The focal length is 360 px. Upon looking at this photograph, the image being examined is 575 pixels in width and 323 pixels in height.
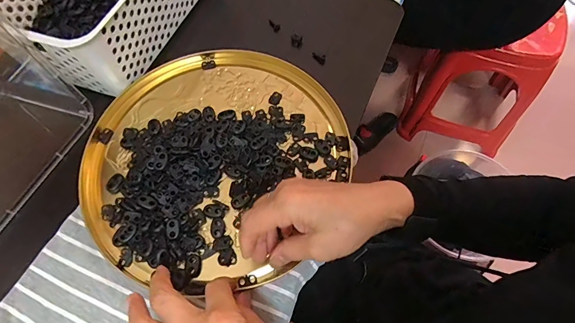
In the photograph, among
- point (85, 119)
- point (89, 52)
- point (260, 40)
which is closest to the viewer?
point (89, 52)

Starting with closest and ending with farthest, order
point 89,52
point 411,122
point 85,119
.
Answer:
point 89,52
point 85,119
point 411,122

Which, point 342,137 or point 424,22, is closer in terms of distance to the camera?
point 342,137

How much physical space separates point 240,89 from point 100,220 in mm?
220

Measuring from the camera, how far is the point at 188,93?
0.45 metres

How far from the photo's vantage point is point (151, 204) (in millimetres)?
370

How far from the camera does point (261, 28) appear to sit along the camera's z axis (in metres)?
0.61

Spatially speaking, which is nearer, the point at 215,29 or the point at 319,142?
the point at 319,142

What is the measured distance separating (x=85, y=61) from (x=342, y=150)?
1.000 ft

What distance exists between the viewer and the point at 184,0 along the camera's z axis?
0.50 meters

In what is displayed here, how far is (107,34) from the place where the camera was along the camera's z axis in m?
0.38

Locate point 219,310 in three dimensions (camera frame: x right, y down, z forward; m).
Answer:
(-0.051, 0.112, 0.268)

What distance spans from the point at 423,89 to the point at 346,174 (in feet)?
2.79

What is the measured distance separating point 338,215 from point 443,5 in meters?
0.79

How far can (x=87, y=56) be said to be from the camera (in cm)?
39.3

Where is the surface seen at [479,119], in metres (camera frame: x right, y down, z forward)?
(0.780, -0.172, 1.450)

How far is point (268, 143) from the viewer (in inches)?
16.00

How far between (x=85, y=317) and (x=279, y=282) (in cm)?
18.7

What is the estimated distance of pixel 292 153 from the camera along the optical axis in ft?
1.34

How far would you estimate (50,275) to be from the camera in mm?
360

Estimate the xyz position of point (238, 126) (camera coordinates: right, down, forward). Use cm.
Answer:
(-5.7, -4.1, 41.7)

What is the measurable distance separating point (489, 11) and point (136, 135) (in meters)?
0.81

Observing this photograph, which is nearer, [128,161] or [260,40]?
[128,161]
